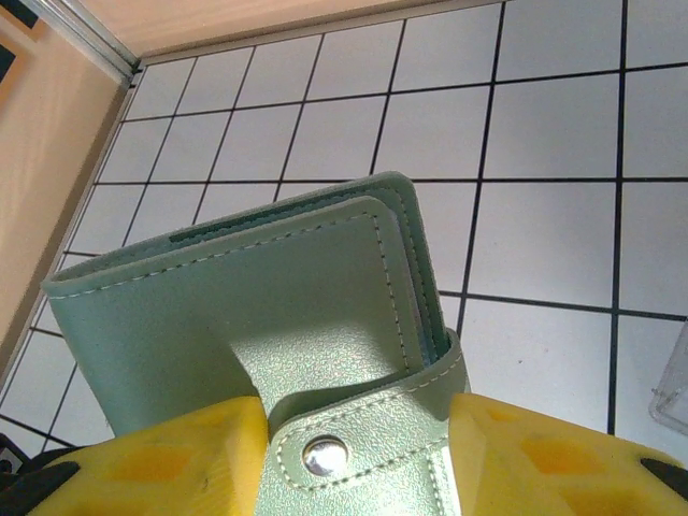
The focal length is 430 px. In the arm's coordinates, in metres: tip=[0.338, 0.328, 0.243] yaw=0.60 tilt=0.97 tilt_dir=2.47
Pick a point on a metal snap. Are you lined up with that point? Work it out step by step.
Metal snap: at (324, 457)
Spot straight below the gripper: (353, 419)
Error right in the image ≈ -0.004 m
Error up in the image ≈ -0.008 m
Image right, in the arm's axes = (cos(yaw), sin(yaw)) = (cos(0.60), sin(0.60)) = (0.825, 0.565)
Image up, in the arm's axes = (-sin(yaw), cos(yaw)) = (-0.565, 0.825)
Move = error right × image right + error up × image up = -0.004 × (0.825, 0.565) + (-0.008) × (-0.565, 0.825) = (0.001, -0.009) m
New position = tip + move = (0.338, 0.328) + (0.001, -0.009) = (0.339, 0.319) m
Distance to move = √(0.001² + (-0.009)²) = 0.009 m
Lined up (within 0.02 m)? 0.009 < 0.02, so yes
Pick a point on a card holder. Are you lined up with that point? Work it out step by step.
Card holder: at (270, 312)
Spot straight below the gripper: (353, 419)
Error right in the image ≈ -0.007 m
Error up in the image ≈ 0.018 m
Image right, in the arm's axes = (cos(yaw), sin(yaw)) = (cos(0.60), sin(0.60)) = (0.825, 0.565)
Image up, in the arm's axes = (-sin(yaw), cos(yaw)) = (-0.565, 0.825)
Move = error right × image right + error up × image up = -0.007 × (0.825, 0.565) + 0.018 × (-0.565, 0.825) = (-0.016, 0.011) m
New position = tip + move = (0.338, 0.328) + (-0.016, 0.011) = (0.322, 0.339) m
Distance to move = √((-0.016)² + 0.011²) = 0.019 m
Lined up (within 0.02 m)? 0.019 < 0.02, so yes
